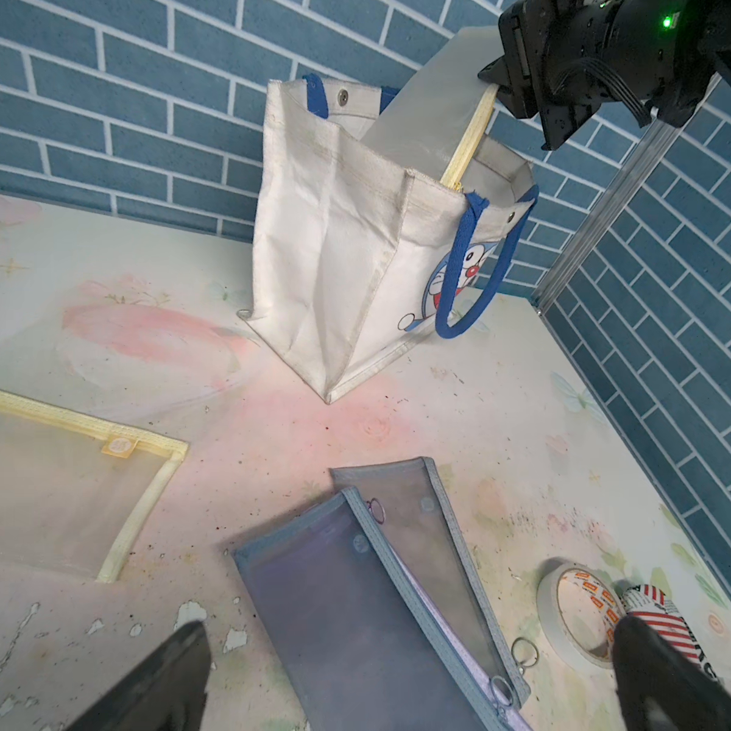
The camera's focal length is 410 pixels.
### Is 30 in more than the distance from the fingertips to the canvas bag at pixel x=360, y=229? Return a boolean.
True

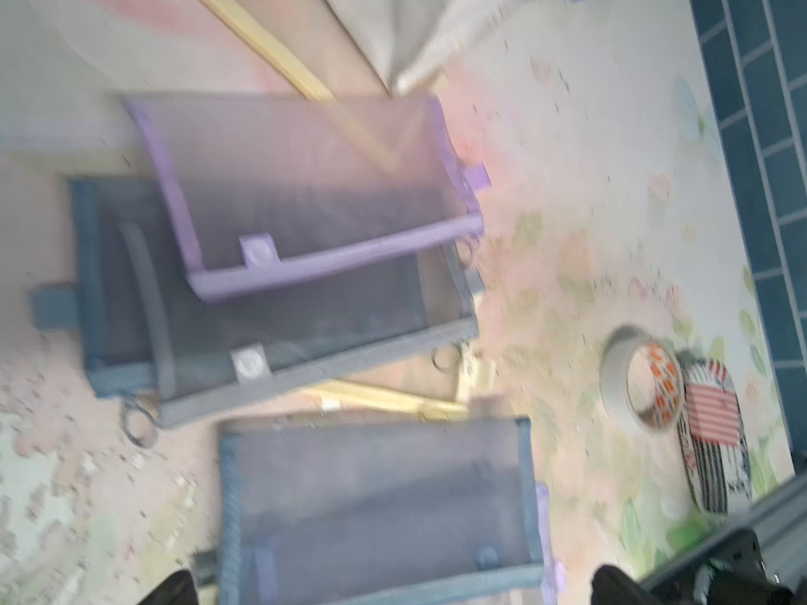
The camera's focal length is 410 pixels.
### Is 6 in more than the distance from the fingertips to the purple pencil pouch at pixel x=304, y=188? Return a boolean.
False

